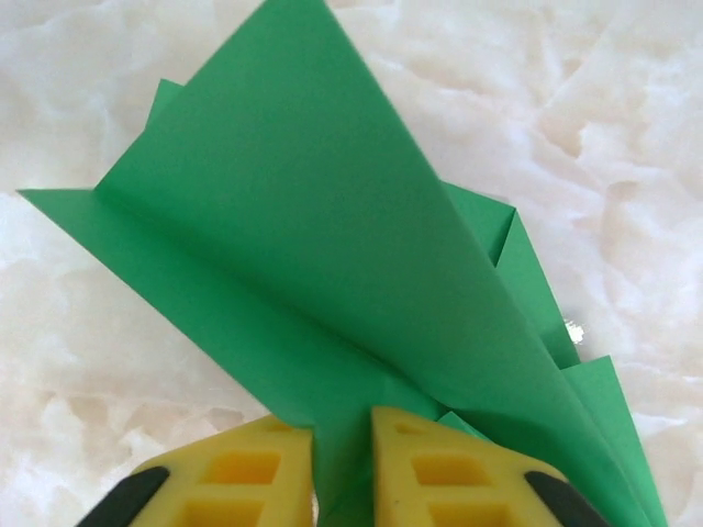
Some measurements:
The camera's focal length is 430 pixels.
> which is deeper the folded green paper plane at (298, 243) or the pale marbled table at (615, 132)
A: the pale marbled table B: the folded green paper plane
A
> Find the distance between the pale marbled table at (615, 132) and the folded green paper plane at (298, 243).
A: 4.5cm B: 9.2cm
B
> The spot at (243, 158) or the spot at (41, 380): which one is farther away from the camera?
A: the spot at (41, 380) B: the spot at (243, 158)
A
